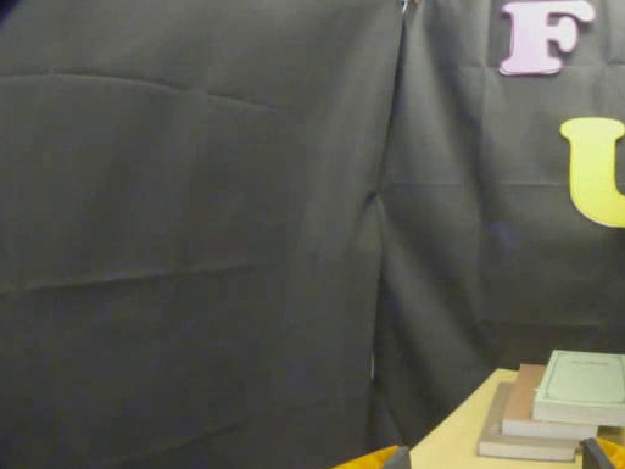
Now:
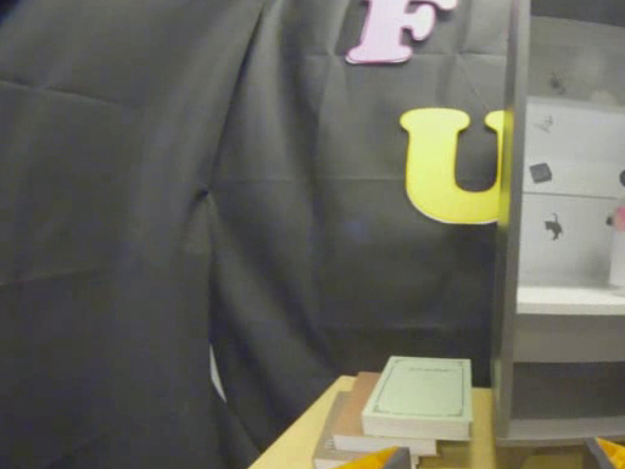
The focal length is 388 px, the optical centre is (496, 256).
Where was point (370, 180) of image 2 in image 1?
[535, 185]
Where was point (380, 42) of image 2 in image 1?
[529, 53]
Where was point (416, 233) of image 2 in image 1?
[580, 235]
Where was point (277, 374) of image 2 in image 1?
[436, 365]
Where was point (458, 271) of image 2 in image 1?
[618, 272]
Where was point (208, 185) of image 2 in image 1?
[377, 187]
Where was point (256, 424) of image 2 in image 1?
[408, 412]
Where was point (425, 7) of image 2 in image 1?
[566, 20]
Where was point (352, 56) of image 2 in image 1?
[505, 68]
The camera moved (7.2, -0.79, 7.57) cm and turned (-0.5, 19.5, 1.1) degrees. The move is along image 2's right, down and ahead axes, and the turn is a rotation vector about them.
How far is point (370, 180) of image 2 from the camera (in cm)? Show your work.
In image 1: (535, 185)
Lens distortion: too large to triangulate
Depth ≈ 91.3 cm
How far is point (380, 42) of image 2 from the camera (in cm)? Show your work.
In image 1: (529, 53)
Lens distortion: too large to triangulate
Depth ≈ 92.4 cm
